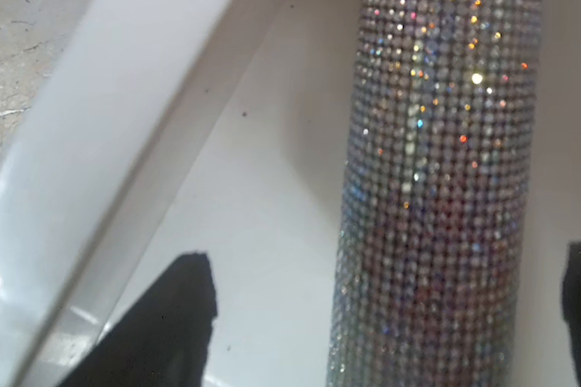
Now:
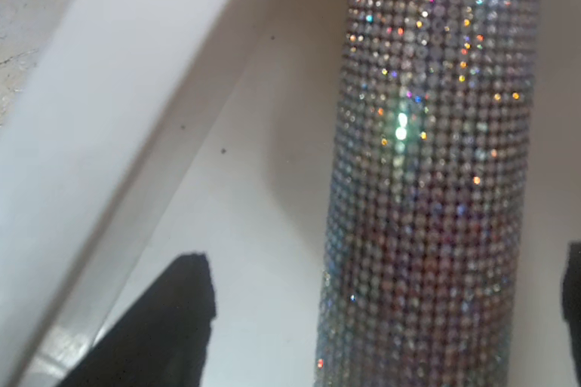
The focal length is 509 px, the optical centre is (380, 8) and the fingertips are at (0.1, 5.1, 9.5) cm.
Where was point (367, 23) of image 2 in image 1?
out of view
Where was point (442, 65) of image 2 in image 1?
[454, 24]
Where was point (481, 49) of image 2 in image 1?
[491, 7]
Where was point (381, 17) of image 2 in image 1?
out of view
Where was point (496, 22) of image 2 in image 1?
out of view
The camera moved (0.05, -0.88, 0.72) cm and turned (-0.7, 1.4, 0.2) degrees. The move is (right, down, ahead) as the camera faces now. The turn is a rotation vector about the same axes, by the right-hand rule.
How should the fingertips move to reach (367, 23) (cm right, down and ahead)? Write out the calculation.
Match in image 1: out of view, so can't triangulate
Estimated depth: about 10.0 cm
Right of the camera = (x - centre x) * depth / focal length = (367 - 380) * 10.0 / 509 = -0.3 cm
Down from the camera = (y - centre y) * depth / focal length = (23 - 8) * 10.0 / 509 = 0.3 cm
From the fingertips = (right, down, depth) - fingertips = (-0.3, 0.3, 10.0) - (0.1, 5.1, 9.5) = (-0.4, -4.8, 0.5) cm
Would closing now pinch that exact spot? no
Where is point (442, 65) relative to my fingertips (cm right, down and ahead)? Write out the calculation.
Match in image 1: (454, 24)
Lens distortion: small
Corrected for the turn = (454, 24) rotated by (0.7, -1.4, -0.2) degrees = (441, 17)
Shift in y = 17 - 65 = -48 px
Pixels from centre = 17 - 8 = 9 px
Depth = (focal length * move down - pixels from centre * move ahead) / shift = (509 * (-0.88) - 9 * 0.72) / (-48) = (-447.92 - 6.48) / (-48) = -454.4 / (-48) = 9.5 cm
Right of the camera = (x - centre x) * depth / focal length = (442 - 380) * 9.5 / 509 = 1.2 cm
Down from the camera = (y - centre y) * depth / focal length = (65 - 8) * 9.5 / 509 = 1.1 cm
From the fingertips = (right, down, depth) - fingertips = (1.2, 1.1, 9.5) - (0.1, 5.1, 9.5) = (1.1, -4.0, 0.0) cm
Would closing now pinch that exact spot? no
